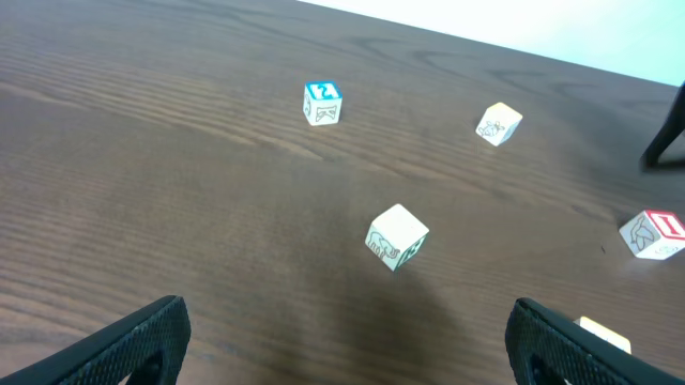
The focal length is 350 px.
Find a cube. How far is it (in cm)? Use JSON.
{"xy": [396, 236], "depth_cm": 23.4}
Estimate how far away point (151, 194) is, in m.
0.26
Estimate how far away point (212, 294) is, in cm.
21.9
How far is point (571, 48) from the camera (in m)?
0.57
